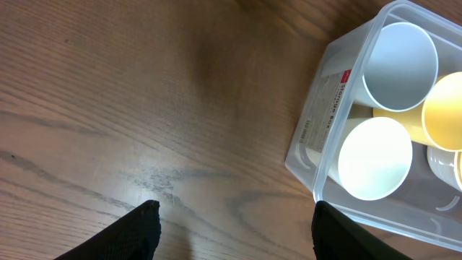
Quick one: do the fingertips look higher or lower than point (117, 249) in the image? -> In the image, the fingertips appear higher than point (117, 249).
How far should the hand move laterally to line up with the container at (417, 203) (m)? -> Something like 0.267 m right.
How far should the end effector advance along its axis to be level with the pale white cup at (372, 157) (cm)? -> About 11.2 cm along the axis.
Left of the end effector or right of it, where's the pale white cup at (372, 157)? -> Confirmed: right.
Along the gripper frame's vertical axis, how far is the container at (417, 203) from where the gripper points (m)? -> In the end effector's frame, the vertical correction needed to align with the container at (417, 203) is 0.168 m down.
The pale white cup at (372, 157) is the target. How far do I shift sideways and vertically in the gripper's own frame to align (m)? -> Move the gripper 0.130 m right and 0.045 m down.
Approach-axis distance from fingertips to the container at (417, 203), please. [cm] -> Around 18.5 cm forward.
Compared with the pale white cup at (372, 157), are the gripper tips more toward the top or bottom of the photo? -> The gripper tips are nearer the bottom of the photo than the pale white cup at (372, 157).
